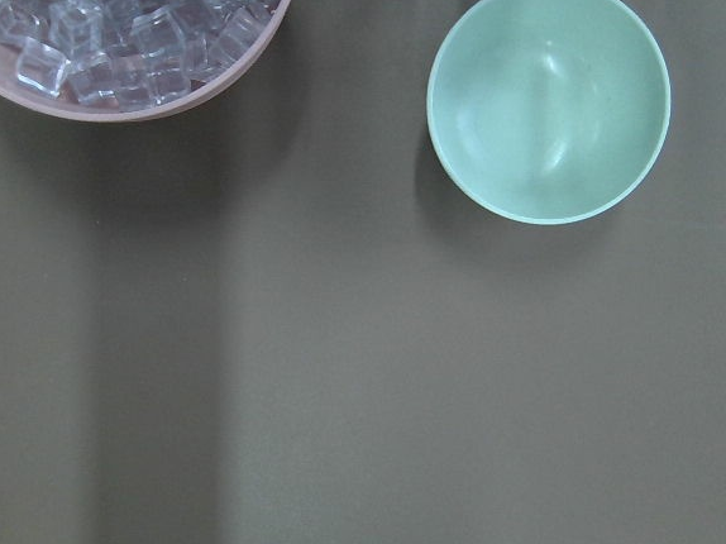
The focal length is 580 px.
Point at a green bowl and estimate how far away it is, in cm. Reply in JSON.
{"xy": [547, 99], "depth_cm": 37.5}
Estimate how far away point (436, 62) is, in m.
0.32
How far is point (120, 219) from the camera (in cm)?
37.9
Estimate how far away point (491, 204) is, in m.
0.33
